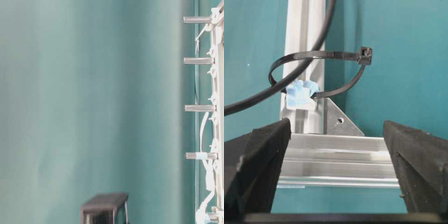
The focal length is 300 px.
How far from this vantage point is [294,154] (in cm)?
19.3

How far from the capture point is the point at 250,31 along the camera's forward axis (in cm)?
25.5

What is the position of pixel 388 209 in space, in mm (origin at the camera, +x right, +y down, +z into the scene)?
(36, 68, 210)

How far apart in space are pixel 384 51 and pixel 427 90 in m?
0.050

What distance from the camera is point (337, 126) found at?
20.9 cm

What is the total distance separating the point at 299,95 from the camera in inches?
8.00

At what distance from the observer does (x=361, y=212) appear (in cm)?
20.7

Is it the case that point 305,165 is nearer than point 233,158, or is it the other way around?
point 233,158

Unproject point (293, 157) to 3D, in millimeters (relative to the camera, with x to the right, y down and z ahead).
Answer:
(-27, 29, 193)

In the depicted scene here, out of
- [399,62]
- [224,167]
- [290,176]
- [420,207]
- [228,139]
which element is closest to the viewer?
[224,167]

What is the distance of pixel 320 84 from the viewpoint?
8.43 inches

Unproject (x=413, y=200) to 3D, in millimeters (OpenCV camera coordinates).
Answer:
(30, 35, 119)

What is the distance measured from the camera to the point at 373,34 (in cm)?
27.3

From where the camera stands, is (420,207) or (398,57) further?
(398,57)

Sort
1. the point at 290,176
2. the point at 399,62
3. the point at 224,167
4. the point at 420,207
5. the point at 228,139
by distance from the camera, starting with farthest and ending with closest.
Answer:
the point at 399,62 > the point at 228,139 > the point at 290,176 > the point at 420,207 > the point at 224,167

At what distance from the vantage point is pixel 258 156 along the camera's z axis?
0.095 m

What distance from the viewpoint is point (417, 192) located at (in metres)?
0.114

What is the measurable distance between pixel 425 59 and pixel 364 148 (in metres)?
0.115

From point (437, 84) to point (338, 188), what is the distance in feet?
0.408

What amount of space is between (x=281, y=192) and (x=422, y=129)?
11.9 cm

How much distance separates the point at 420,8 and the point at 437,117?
115 millimetres

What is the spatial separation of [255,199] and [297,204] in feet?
0.333

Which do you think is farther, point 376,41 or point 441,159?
point 376,41
